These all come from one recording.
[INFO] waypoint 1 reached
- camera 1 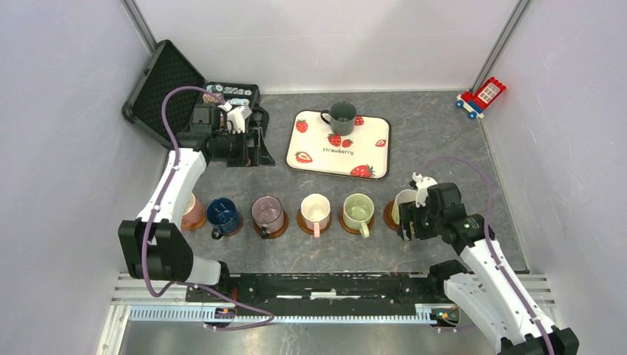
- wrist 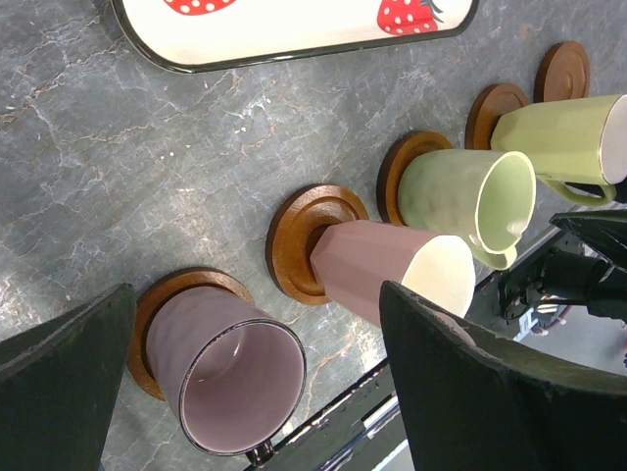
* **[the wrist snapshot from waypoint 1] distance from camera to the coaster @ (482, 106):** 45.2 cm
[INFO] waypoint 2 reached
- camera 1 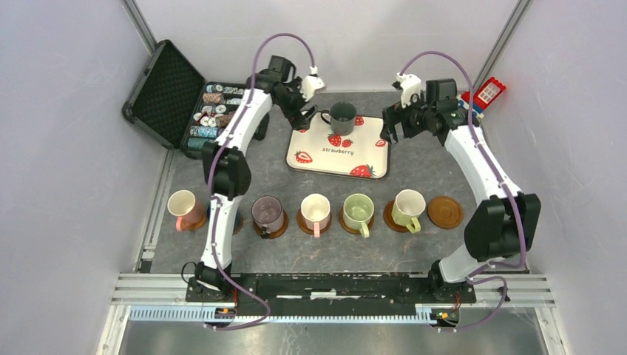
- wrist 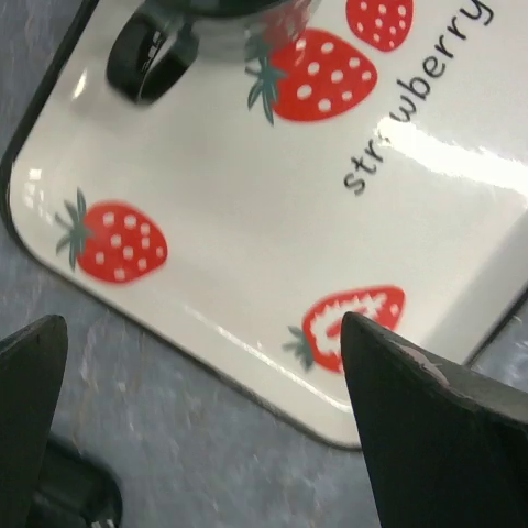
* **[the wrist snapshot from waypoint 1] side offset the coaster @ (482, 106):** 24.3 cm to the right
